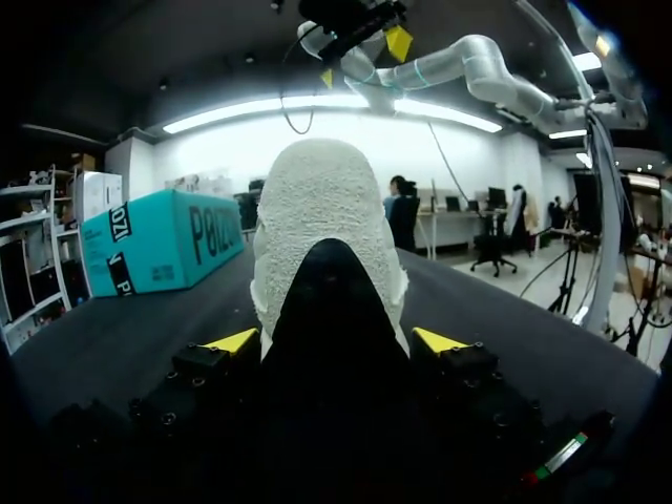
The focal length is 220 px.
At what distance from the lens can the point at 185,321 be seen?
0.597ft

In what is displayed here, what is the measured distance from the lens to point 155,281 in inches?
10.62

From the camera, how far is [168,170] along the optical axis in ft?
8.74

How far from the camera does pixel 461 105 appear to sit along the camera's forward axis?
2.67 metres

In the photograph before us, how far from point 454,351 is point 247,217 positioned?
2884 millimetres

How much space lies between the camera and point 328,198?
0.08m

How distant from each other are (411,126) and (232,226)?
3677 millimetres

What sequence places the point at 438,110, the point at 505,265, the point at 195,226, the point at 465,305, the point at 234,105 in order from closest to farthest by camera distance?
the point at 465,305, the point at 195,226, the point at 234,105, the point at 505,265, the point at 438,110

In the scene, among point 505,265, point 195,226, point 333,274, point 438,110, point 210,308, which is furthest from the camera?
point 438,110

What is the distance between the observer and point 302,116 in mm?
2859

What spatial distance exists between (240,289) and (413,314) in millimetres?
221

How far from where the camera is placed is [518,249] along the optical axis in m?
2.94

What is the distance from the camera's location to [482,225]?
11.427 ft

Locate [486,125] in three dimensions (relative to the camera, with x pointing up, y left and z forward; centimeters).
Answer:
(256.2, -290.5, 298.3)

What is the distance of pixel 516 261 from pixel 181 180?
539.8cm

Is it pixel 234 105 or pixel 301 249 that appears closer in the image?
pixel 301 249

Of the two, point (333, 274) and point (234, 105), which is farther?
point (234, 105)

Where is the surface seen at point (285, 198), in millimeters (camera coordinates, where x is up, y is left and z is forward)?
(23, 21, 85)

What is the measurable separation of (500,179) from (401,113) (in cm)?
253.8

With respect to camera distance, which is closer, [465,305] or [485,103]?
[465,305]

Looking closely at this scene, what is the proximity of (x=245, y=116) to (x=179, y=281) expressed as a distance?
3.51 m

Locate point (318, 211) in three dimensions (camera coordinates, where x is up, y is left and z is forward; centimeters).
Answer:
(1.8, 0.7, 8.4)

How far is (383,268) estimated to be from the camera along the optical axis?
90 mm
